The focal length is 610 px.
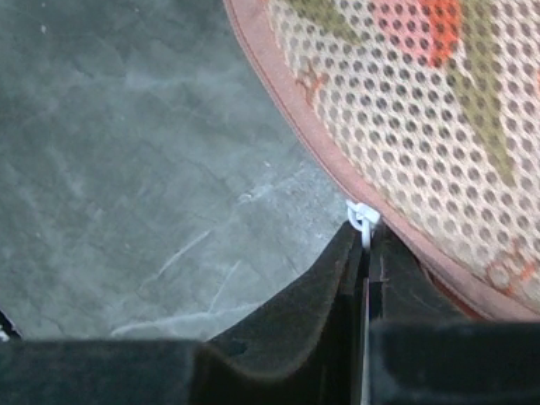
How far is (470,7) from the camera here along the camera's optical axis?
12.4 centimetres

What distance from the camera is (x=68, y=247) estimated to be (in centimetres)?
20.8

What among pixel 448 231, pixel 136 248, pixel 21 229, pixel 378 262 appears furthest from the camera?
pixel 21 229

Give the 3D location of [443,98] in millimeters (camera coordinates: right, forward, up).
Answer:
(38, 130, 23)

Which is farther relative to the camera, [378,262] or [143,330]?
[143,330]

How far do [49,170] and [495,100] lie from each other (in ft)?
0.475

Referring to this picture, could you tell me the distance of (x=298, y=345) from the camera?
0.077 metres

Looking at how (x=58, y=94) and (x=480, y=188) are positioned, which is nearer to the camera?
(x=480, y=188)

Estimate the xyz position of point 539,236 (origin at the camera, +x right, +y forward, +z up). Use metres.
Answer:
(0.056, 0.120, -0.007)

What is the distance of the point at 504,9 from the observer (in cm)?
12.1

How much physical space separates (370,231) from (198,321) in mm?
71

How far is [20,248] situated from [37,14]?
76mm

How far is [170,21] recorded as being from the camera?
0.181 m

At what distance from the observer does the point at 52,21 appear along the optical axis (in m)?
0.205

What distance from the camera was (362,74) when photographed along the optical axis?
140mm

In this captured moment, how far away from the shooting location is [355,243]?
0.124 metres

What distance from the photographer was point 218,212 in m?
0.177

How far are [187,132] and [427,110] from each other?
76 millimetres

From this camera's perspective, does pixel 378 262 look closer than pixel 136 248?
Yes

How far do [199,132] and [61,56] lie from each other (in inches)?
2.28

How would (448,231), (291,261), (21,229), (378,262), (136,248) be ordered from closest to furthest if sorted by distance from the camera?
(378,262) → (448,231) → (291,261) → (136,248) → (21,229)

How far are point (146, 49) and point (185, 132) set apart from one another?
1.11 inches

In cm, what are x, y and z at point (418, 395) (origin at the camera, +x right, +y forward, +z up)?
(0.8, 3.1, -1.0)
